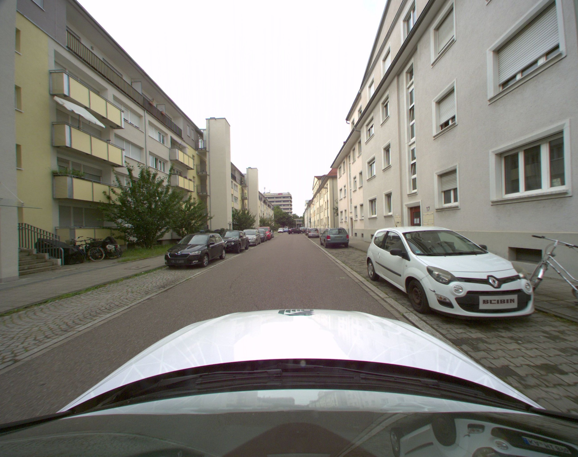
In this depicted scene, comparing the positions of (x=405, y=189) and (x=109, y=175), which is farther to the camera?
(x=109, y=175)

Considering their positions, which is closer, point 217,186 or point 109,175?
point 109,175

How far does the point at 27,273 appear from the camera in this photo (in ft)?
25.0

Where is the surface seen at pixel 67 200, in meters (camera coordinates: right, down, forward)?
(-12.90, -1.49, 12.37)

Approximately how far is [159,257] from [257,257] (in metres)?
5.63

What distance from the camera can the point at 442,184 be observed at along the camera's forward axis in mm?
9111

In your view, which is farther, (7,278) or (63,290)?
(7,278)

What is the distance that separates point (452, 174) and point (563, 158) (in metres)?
3.75

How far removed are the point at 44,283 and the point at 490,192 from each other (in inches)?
551

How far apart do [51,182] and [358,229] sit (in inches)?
879

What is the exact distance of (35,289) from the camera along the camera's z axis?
6019 millimetres

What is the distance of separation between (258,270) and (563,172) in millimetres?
8548

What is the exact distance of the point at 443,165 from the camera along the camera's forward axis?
28.9 ft

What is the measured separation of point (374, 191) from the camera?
54.2 feet

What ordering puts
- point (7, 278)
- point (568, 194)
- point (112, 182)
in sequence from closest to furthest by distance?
point (568, 194), point (7, 278), point (112, 182)

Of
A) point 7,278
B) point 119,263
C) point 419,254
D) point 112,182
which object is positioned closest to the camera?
point 419,254

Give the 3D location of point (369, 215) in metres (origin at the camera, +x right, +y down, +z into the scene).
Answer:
(6.28, -0.93, 17.84)

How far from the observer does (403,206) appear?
12419mm

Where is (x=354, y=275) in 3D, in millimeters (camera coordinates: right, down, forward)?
(1896, 1487, 6709)

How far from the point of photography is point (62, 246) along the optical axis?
388 inches

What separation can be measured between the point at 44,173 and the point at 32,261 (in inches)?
228

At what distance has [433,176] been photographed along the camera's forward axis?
31.0 ft

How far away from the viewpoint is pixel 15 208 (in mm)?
6872
